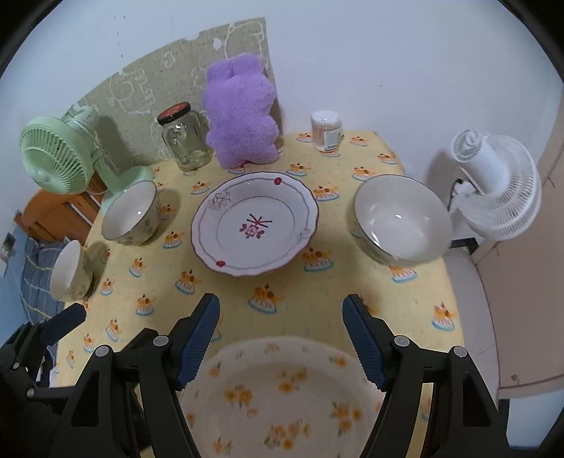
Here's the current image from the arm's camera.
closer to camera (the wide bowl at column 400, row 218 vs the small container at column 326, row 130):
wide bowl
the red-flowered plate at column 254, row 224 camera distance (mm):
313
the purple plush at column 241, row 113 vs the orange-flowered plate at column 282, row 395 nearer:
orange-flowered plate
